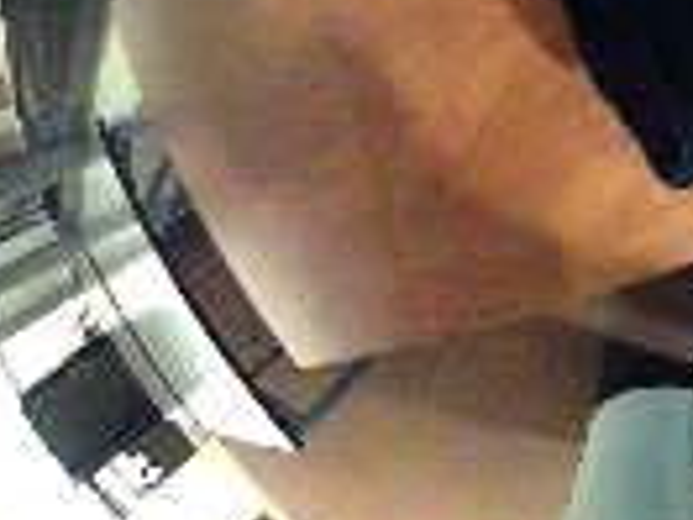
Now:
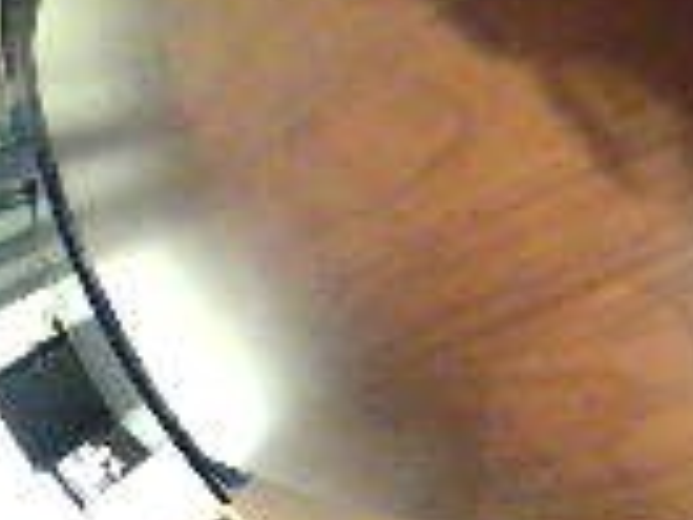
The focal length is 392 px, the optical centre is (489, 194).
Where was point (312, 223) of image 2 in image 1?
[502, 30]
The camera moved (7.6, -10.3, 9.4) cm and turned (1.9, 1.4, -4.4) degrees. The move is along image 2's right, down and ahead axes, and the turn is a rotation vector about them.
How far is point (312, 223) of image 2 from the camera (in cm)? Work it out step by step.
In image 1: (502, 30)
Lens distortion: too large to triangulate
Estimated depth ~ 14.0 cm
